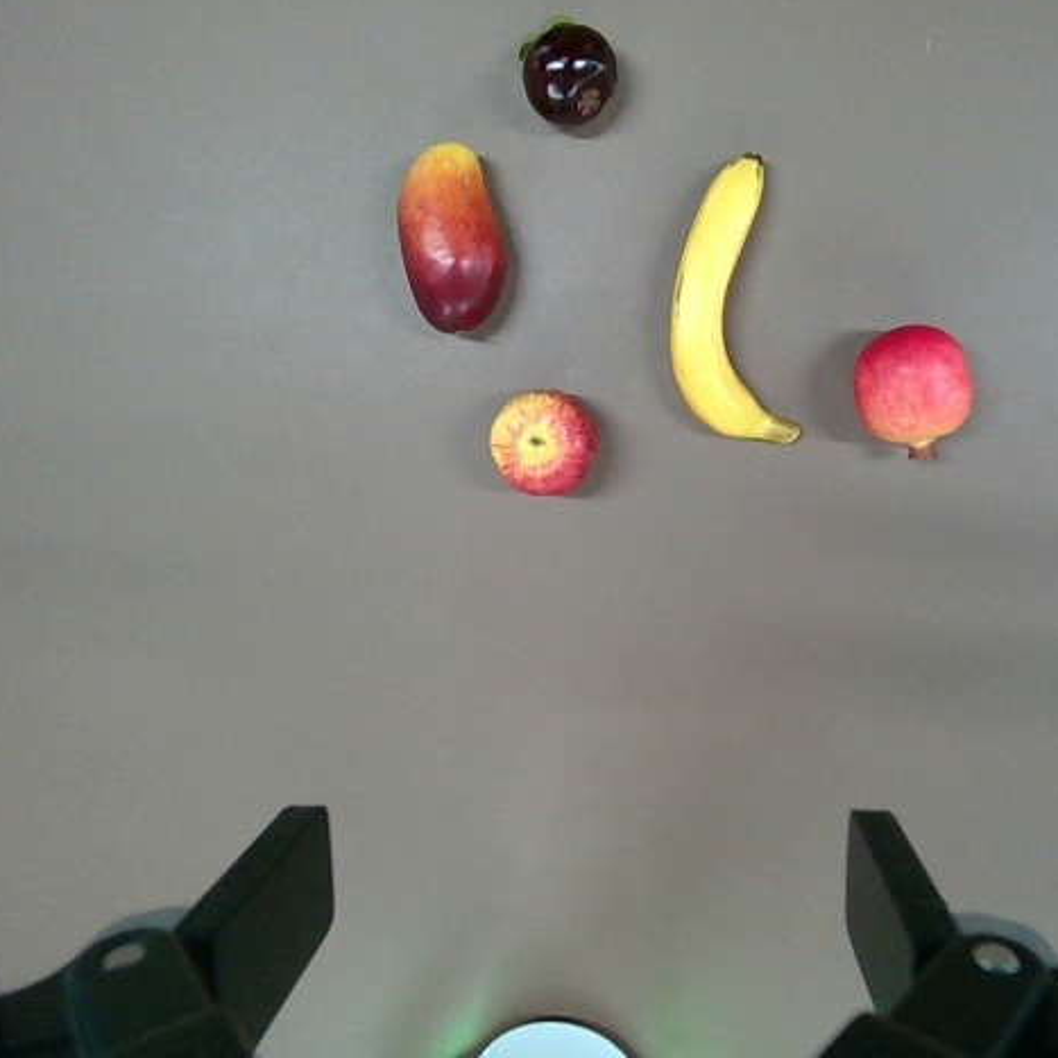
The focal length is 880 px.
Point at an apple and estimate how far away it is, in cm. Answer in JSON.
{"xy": [542, 433], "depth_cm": 57.3}
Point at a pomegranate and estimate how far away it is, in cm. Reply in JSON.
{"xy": [911, 372], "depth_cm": 54.9}
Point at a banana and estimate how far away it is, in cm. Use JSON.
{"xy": [714, 390], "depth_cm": 59.0}
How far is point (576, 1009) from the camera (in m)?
0.72
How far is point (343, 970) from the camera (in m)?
0.73
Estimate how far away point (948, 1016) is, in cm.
9.2
